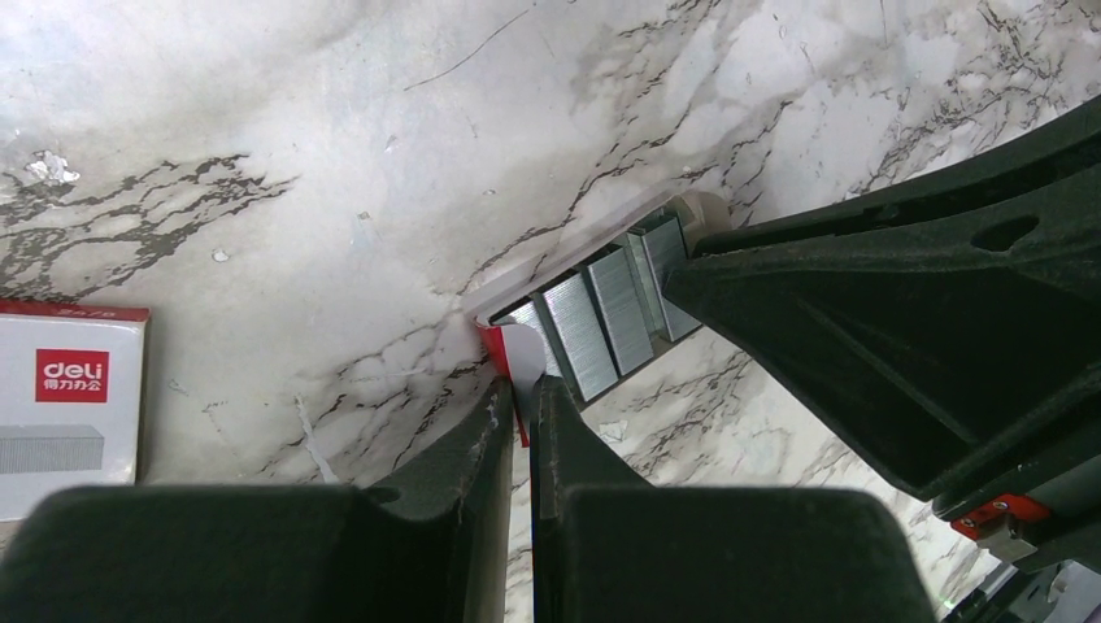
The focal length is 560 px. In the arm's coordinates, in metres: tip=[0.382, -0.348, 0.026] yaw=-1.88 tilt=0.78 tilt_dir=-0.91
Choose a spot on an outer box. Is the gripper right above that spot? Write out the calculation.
Outer box: pixel (70, 344)
Going straight down, the gripper lands at: (514, 378)
Error right in the image ~ -0.090 m
Error up in the image ~ 0.027 m
Image right, in the arm's axes = (cos(yaw), sin(yaw)) = (cos(-1.88), sin(-1.88)) = (-0.304, -0.953)
Image up, in the arm's axes = (-sin(yaw), cos(yaw)) = (0.953, -0.304)
Move = error right * image right + error up * image up = -0.090 * (-0.304, -0.953) + 0.027 * (0.953, -0.304) = (0.053, 0.078) m
Target = tip + move = (0.382, -0.348) + (0.053, 0.078) = (0.435, -0.270) m
Length of the move = sqrt(0.053**2 + 0.078**2) = 0.094 m
Lined up (within 0.02 m)? 0.094 >= 0.02, so no
